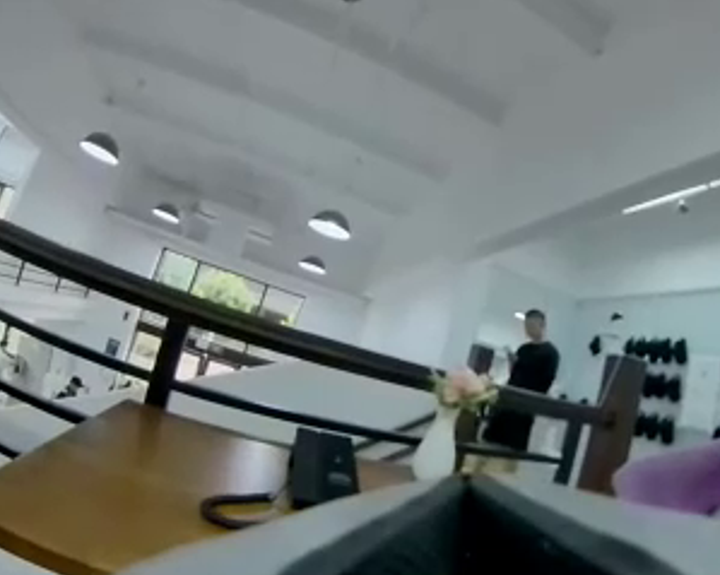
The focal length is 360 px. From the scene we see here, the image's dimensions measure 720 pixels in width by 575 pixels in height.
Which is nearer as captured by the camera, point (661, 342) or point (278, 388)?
point (278, 388)

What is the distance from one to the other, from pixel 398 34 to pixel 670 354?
14.389 ft

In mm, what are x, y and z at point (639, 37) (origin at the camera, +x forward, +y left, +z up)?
(1805, -1864, 1859)

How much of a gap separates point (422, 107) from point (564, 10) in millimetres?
2044

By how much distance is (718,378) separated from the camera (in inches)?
89.94

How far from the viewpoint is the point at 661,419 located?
2.737 m

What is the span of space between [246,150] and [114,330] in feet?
16.233

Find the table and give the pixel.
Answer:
(114, 489)

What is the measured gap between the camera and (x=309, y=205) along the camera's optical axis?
6.947 m

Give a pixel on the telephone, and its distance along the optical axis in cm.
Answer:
(321, 465), 70.6 cm

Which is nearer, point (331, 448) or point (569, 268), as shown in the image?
point (331, 448)

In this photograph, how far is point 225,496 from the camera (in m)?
0.577

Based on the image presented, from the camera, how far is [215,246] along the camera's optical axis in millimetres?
7363

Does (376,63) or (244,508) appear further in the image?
(376,63)

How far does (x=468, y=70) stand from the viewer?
11.012 ft

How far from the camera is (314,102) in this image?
4582mm

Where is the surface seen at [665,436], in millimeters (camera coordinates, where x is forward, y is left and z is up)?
(2624, -2963, -1520)

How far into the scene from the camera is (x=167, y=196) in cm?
717.5

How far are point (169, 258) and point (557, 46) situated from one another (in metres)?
7.544

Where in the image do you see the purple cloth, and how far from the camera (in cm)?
(704, 475), 16.1 cm
